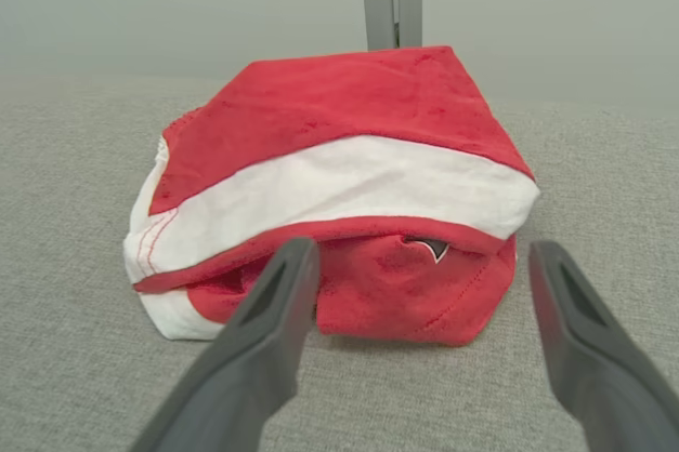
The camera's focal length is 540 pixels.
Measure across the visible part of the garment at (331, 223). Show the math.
Physical span ≈ 12.1 cm
Endpoints: (329, 335), (335, 56)
Apparent span = √((335 − 329)² + (335 − 56)²) = 279 px
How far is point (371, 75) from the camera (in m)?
0.23
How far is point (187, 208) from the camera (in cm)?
23.9
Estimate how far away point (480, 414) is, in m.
0.19
